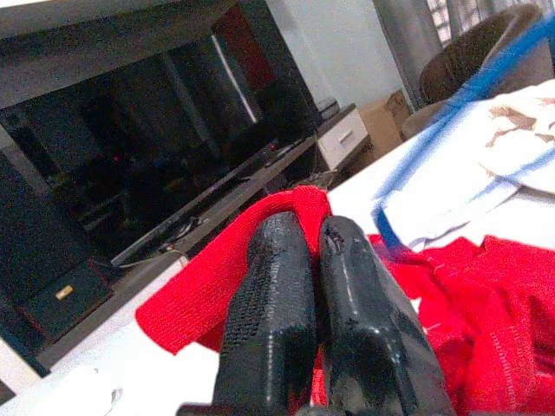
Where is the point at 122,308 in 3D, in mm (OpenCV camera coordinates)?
(-515, 328, 1144)

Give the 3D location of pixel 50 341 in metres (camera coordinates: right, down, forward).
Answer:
(-0.680, 0.395, 1.038)

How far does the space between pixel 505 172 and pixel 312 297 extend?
16.53 inches

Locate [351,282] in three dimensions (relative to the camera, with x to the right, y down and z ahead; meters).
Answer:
(0.013, 0.013, 0.063)

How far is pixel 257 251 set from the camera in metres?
0.075

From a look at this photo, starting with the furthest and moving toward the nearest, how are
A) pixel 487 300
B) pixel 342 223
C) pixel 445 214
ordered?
pixel 445 214
pixel 487 300
pixel 342 223

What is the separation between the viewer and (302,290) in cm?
6.4

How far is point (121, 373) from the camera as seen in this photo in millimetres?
499

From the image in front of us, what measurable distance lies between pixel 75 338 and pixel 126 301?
0.173 m

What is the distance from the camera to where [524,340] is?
172 millimetres

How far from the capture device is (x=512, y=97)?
0.428 m

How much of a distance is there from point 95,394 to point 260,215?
48.6 centimetres

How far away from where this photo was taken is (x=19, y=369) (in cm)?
94.5

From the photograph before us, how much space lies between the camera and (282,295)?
6.1 cm

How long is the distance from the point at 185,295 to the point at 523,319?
6.83 inches

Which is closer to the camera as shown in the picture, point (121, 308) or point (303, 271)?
point (303, 271)

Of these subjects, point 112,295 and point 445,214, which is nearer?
point 445,214

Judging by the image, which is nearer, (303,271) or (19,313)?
(303,271)

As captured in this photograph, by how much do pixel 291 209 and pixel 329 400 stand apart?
0.146 feet

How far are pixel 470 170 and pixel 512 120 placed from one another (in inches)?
3.31

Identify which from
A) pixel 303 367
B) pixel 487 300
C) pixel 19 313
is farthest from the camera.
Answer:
pixel 19 313

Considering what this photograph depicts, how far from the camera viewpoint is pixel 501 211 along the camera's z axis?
38.2 centimetres

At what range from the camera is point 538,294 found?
19.1 centimetres
